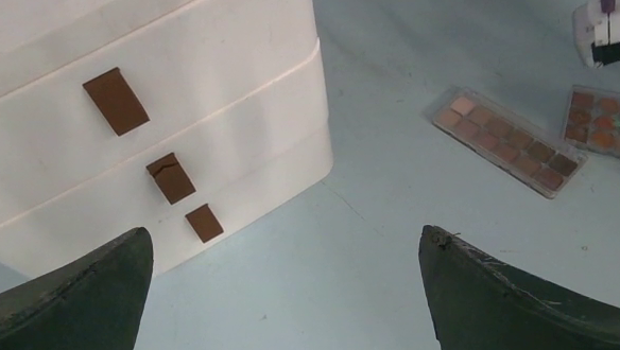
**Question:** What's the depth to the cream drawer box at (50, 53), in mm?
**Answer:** 212 millimeters.

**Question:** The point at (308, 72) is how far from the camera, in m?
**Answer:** 0.316 meters.

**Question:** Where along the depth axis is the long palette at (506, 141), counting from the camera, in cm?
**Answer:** 42.8 centimeters.

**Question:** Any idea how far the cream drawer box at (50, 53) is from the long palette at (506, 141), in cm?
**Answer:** 37.5 centimeters.

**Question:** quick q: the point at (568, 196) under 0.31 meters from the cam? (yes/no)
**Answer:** No.

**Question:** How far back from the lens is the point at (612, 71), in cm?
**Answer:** 46.1 centimeters.

